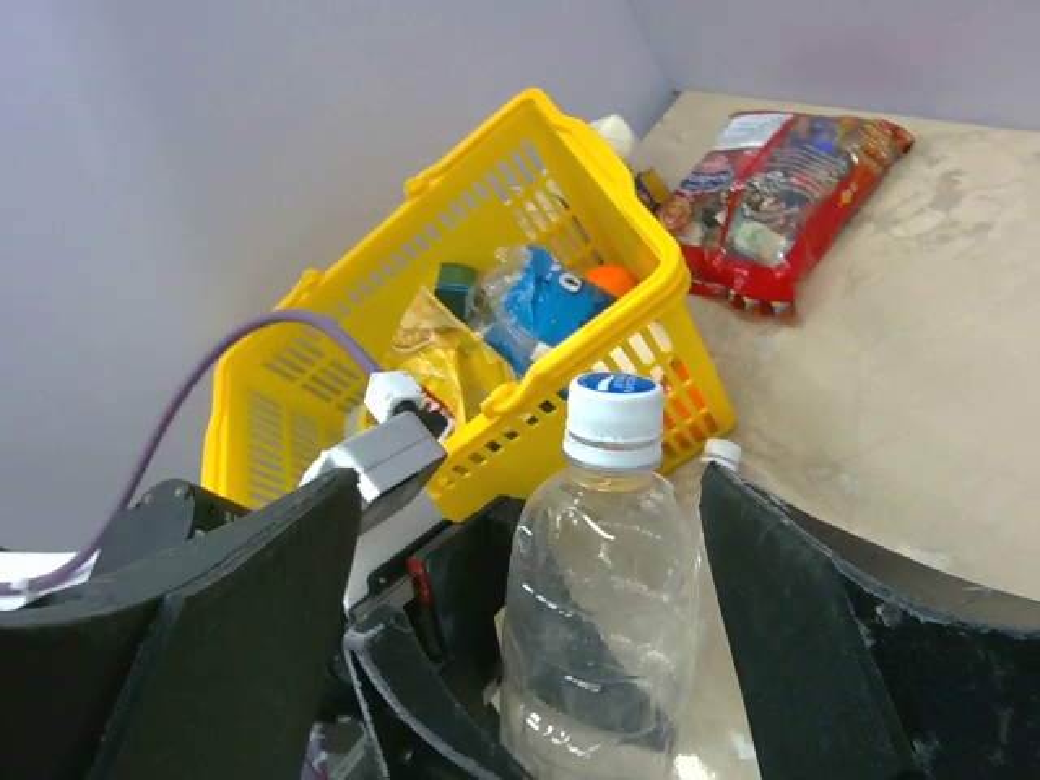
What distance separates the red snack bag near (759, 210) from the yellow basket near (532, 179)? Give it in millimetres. 225
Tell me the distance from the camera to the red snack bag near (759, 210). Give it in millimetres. 618
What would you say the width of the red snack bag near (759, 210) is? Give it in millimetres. 207
